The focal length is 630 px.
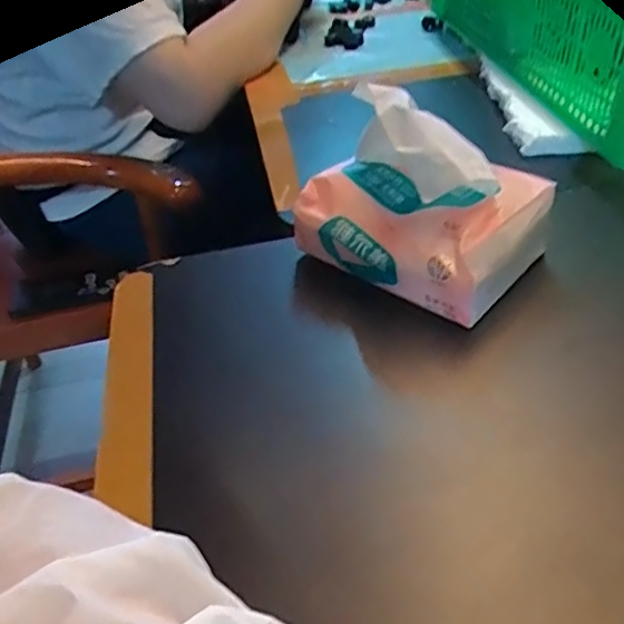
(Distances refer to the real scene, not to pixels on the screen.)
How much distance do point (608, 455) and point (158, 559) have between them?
0.474 meters

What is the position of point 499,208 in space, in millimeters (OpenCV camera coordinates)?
(106, -58, 357)

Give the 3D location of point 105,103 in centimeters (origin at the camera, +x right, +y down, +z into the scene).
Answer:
(-25.9, -26.2, 79.4)

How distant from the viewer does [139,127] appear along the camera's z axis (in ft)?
2.739

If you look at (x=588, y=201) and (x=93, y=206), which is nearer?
(x=588, y=201)

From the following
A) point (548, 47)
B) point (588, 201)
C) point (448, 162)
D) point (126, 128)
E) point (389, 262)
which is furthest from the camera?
point (126, 128)

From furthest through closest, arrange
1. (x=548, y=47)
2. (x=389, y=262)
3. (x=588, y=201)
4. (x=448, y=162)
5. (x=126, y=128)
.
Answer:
(x=126, y=128) → (x=548, y=47) → (x=588, y=201) → (x=389, y=262) → (x=448, y=162)

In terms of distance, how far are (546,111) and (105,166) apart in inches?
17.88

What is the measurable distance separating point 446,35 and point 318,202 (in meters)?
0.504

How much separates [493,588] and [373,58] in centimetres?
59.8

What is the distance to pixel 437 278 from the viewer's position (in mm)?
349

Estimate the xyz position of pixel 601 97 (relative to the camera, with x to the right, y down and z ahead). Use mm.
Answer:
(217, -161, 476)

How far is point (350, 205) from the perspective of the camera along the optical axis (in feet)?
1.271

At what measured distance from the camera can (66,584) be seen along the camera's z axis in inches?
7.47

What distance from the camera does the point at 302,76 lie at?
0.707 meters

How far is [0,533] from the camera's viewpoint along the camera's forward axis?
0.679 ft

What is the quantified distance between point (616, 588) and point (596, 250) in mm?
311

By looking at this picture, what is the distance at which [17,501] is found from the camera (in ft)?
0.725

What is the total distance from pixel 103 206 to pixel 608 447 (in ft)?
2.249

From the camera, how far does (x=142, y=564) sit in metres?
0.208

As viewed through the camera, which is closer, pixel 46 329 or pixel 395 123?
pixel 395 123

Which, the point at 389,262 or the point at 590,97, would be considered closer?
the point at 389,262

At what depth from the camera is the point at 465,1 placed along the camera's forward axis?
2.322 feet
